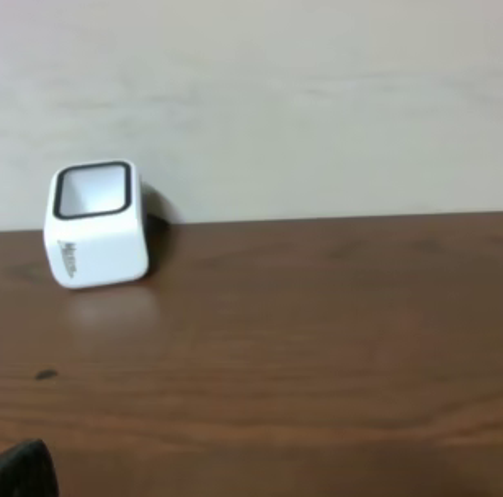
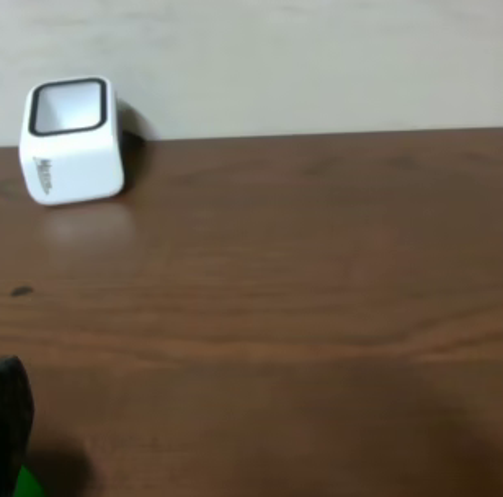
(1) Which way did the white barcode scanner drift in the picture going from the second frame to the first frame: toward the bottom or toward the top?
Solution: Toward the bottom
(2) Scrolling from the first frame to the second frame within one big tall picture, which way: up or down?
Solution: Down
